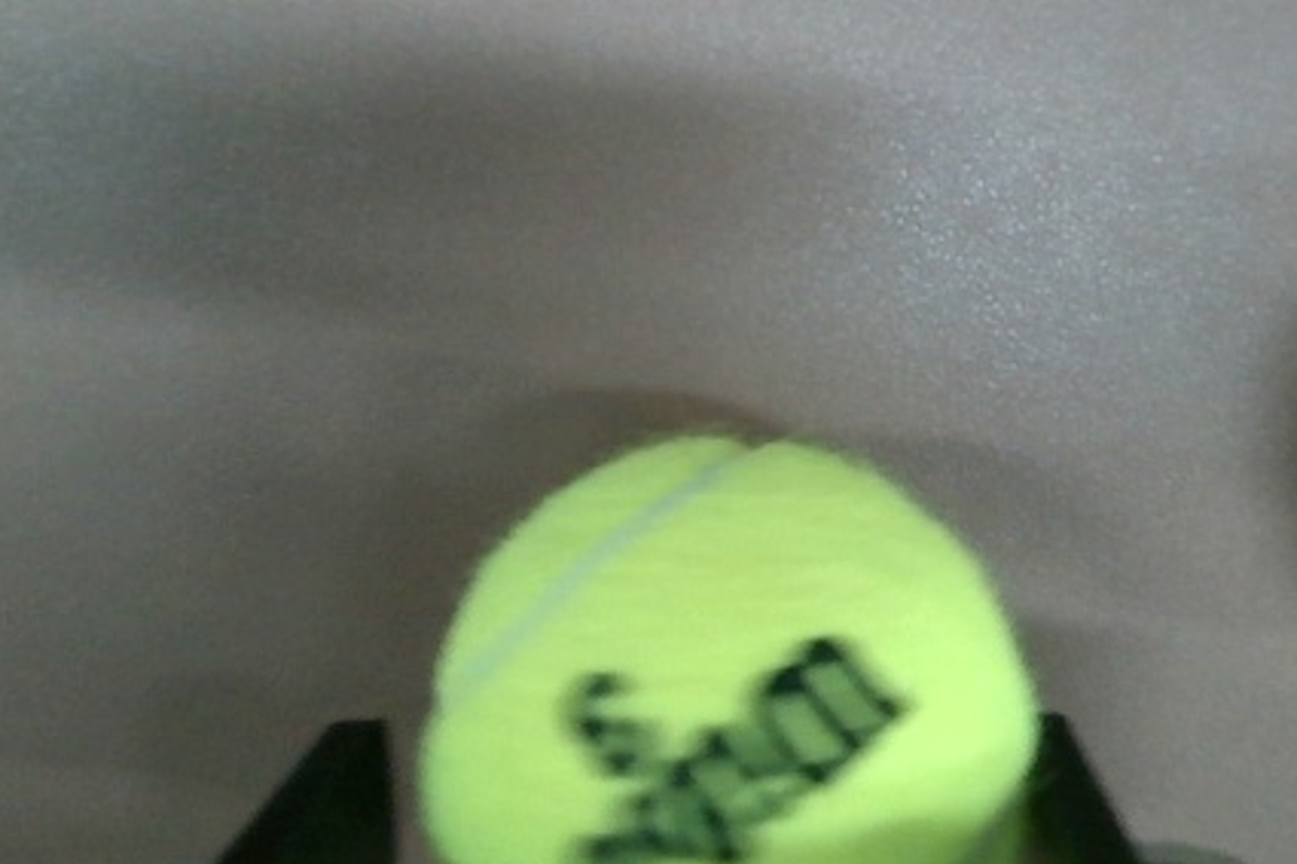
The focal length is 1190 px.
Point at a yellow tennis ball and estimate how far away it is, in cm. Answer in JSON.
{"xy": [727, 746], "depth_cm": 11.5}
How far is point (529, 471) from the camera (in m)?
0.166
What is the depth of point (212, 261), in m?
0.158
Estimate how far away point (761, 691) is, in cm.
11.7
